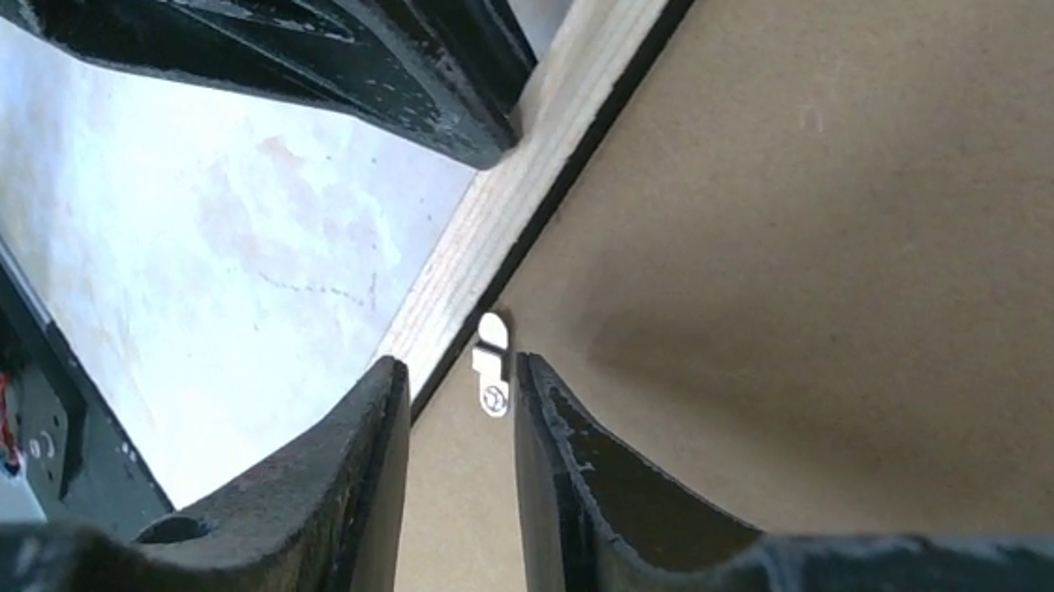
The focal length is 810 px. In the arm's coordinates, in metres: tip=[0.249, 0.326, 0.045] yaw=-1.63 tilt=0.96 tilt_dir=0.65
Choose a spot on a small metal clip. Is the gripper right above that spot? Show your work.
Small metal clip: pixel (490, 351)
Spot straight below the gripper: (530, 346)
Offset right in the picture ≈ -0.010 m
Offset up in the picture ≈ -0.004 m
Picture right, in the arm's axes = (cos(yaw), sin(yaw)) = (cos(-1.63), sin(-1.63)) = (-0.059, -0.998)
Picture up, in the arm's axes = (-sin(yaw), cos(yaw)) = (0.998, -0.059)
Move = offset right * picture right + offset up * picture up = -0.010 * (-0.059, -0.998) + (-0.004) * (0.998, -0.059) = (-0.003, 0.010) m
New position = tip + move = (0.249, 0.326) + (-0.003, 0.010) = (0.246, 0.336) m
Distance to move = sqrt((-0.003)^2 + 0.010^2) = 0.010 m
Lined up (within 0.02 m)? 0.010 < 0.02, so yes
